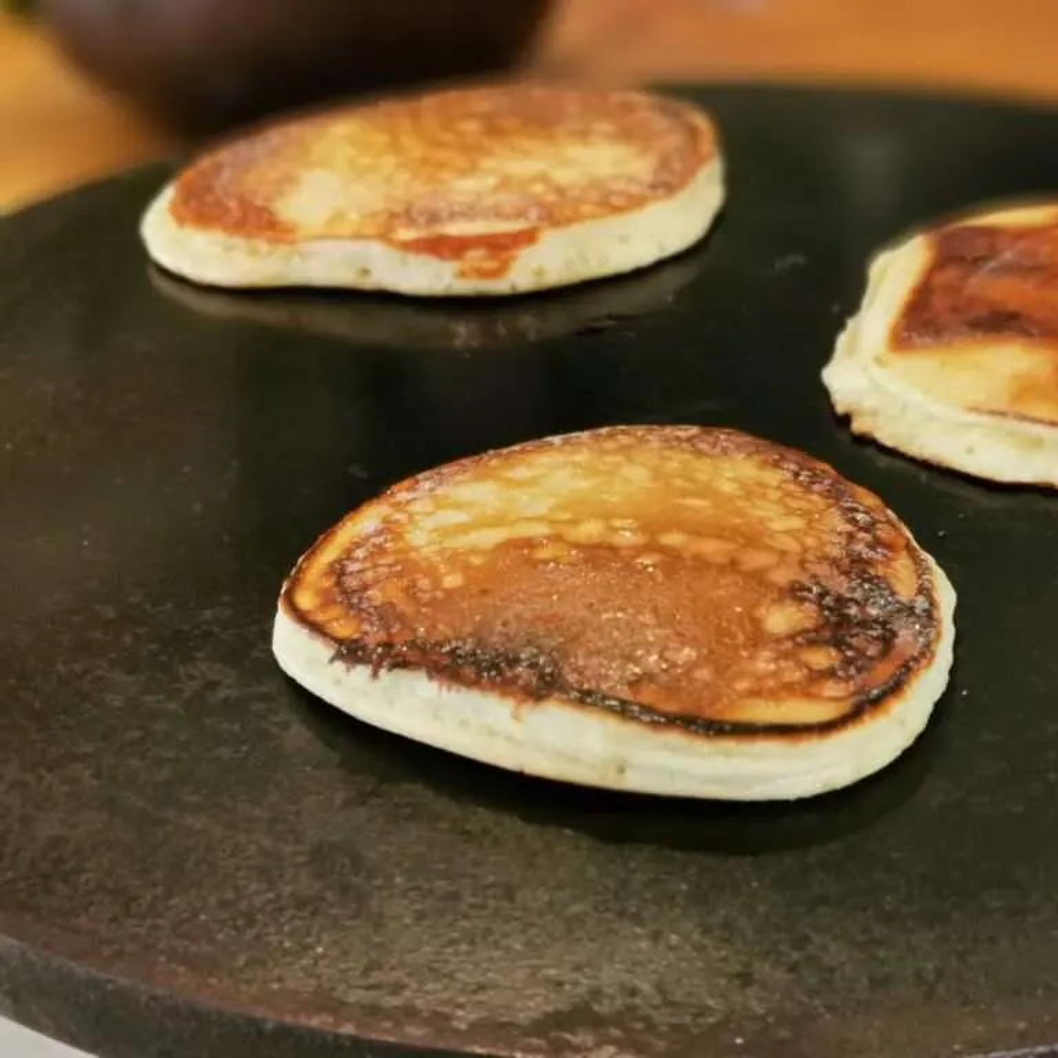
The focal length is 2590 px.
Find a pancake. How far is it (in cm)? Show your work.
Pixel: (630, 619)
Endpoints: (280, 595), (951, 635)
Size in the image = sqrt((951 - 280)**2 + (635 - 595)**2) = 672 px
True size ~ 10.0 cm
Depth = focal length * true size / size in the image = 2590 * 10.0 / 672 = 38.5 cm
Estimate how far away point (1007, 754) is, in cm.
37.9
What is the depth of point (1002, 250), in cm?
48.7
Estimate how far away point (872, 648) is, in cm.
38.0
